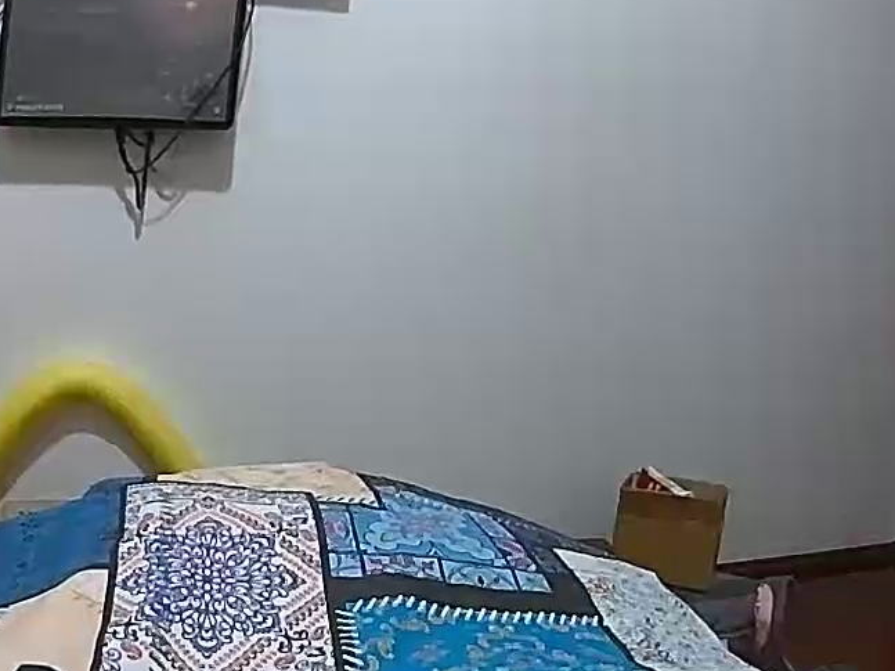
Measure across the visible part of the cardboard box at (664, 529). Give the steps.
Real size: about 20.2 cm
Opposite edges: (614, 522), (721, 538)
Apparent size = sqrt((721 - 614)^2 + (538 - 522)^2) = 108 px
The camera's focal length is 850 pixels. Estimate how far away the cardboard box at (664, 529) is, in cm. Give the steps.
Depth = focal length * real size / apparent size = 850 * 20.2 / 108 = 159.0 cm
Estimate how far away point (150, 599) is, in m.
0.581
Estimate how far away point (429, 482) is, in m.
1.654
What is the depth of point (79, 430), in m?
1.386
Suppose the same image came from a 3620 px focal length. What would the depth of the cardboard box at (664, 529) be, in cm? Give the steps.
Depth = focal length * real size / apparent size = 3620 * 20.2 / 108 = 677.1 cm
